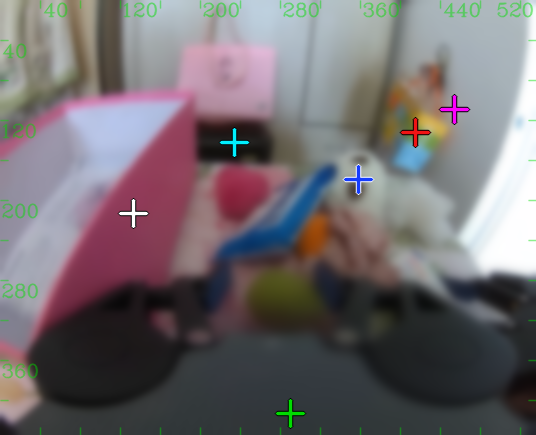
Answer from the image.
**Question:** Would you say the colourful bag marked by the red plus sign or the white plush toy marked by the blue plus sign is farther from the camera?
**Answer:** the colourful bag

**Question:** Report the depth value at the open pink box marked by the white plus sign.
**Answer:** 4.8 inches

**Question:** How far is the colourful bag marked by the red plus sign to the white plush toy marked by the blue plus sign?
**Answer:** 20.2 inches

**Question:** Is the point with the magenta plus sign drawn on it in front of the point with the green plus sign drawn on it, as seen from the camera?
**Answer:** nope

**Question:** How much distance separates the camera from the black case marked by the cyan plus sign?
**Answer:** 29.5 inches

